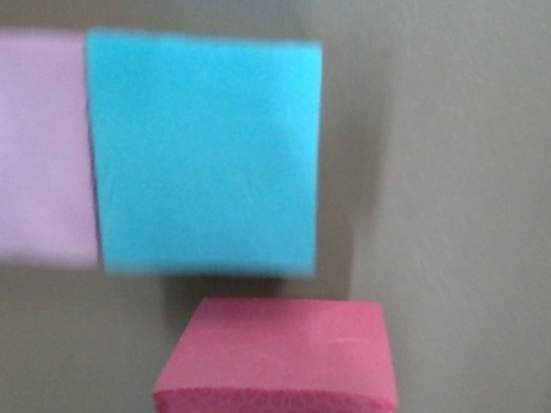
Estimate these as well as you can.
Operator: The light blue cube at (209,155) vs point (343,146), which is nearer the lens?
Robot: The light blue cube at (209,155)
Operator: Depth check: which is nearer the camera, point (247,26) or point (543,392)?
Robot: Point (247,26)
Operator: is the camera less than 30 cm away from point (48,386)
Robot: Yes
